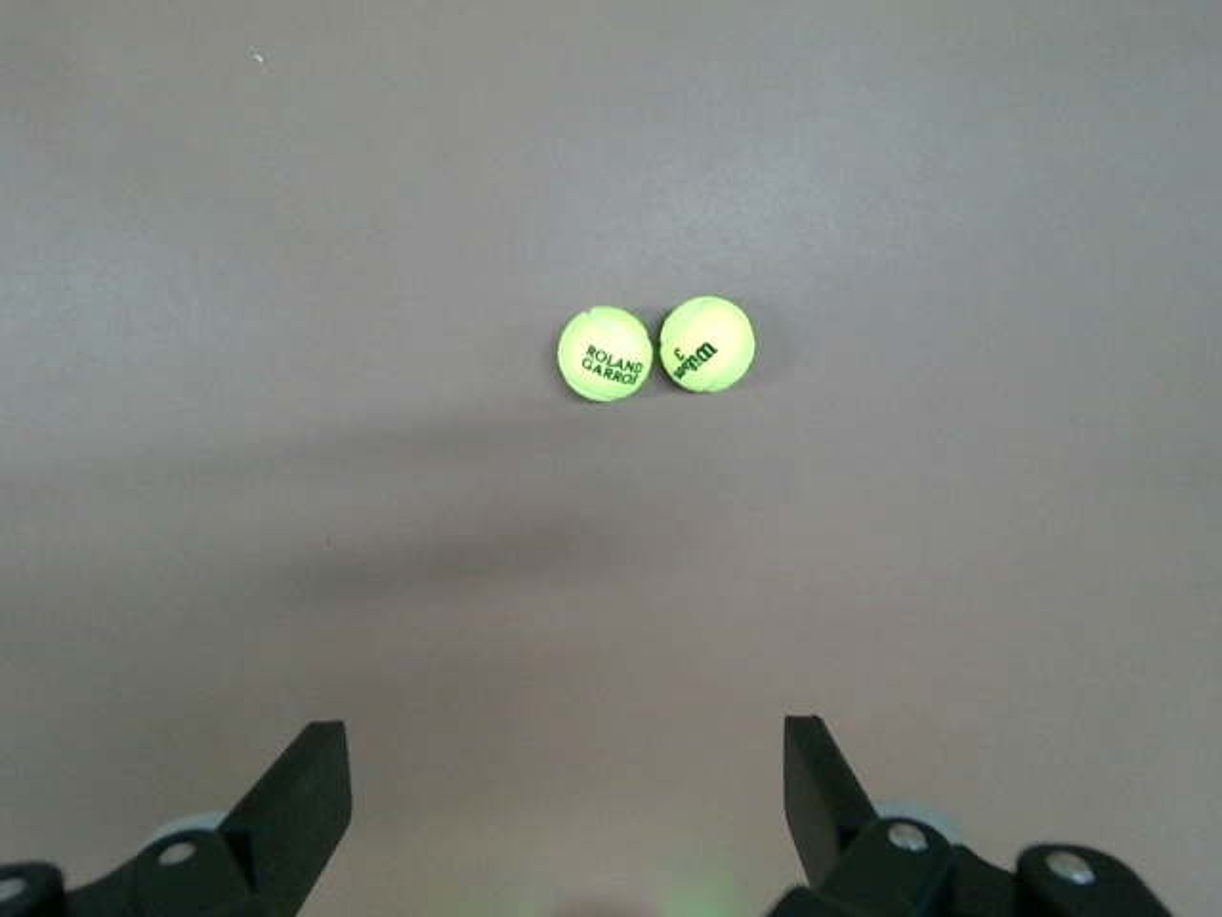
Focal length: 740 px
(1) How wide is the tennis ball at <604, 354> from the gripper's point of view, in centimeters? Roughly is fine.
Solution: 7
